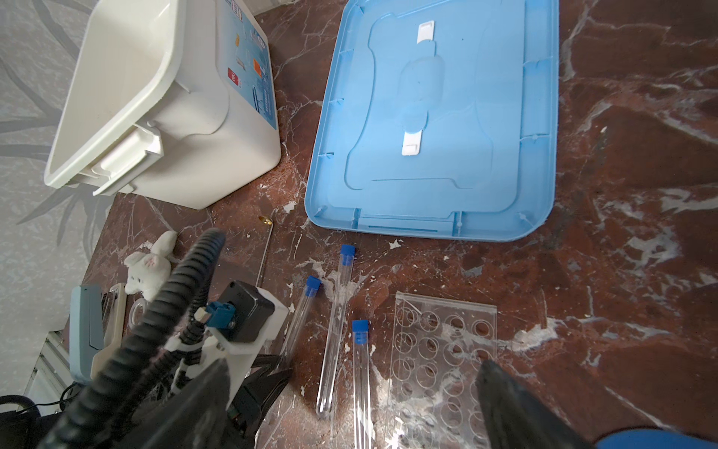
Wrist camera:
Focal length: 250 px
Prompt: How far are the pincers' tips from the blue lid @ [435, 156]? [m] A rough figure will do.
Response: 0.22 m.

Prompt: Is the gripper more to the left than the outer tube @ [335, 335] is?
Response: No.

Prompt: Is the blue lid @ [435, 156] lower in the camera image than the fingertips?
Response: No.

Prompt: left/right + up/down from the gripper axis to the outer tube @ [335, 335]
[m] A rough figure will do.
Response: Left by 0.01 m / down by 0.13 m.

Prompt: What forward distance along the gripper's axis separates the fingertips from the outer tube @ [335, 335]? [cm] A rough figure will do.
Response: 13 cm.

